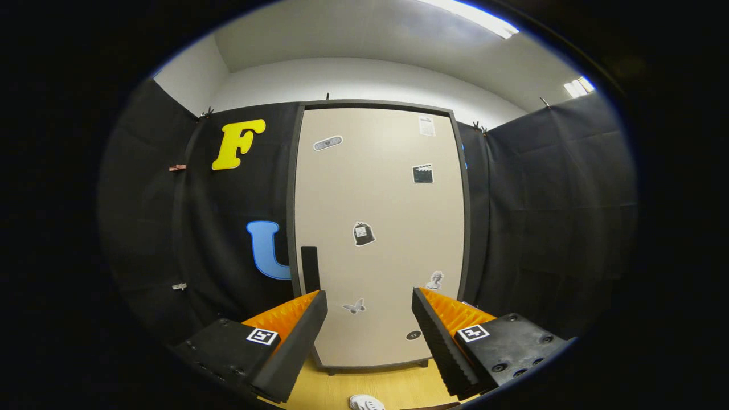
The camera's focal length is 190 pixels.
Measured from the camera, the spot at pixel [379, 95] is 888 mm away.
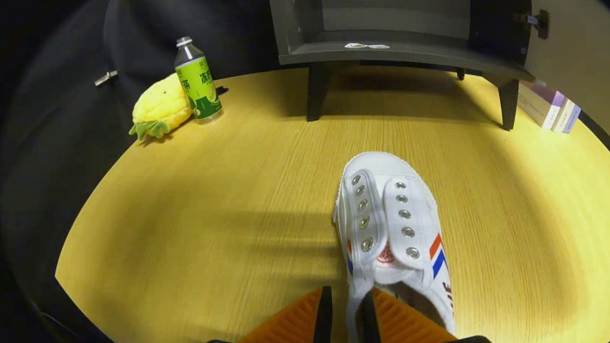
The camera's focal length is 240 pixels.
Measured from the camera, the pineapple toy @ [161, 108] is 395 mm away.
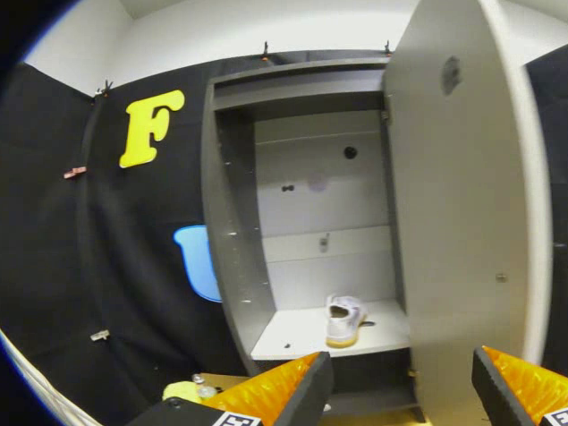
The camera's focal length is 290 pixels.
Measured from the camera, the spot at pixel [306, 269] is 795 mm away.
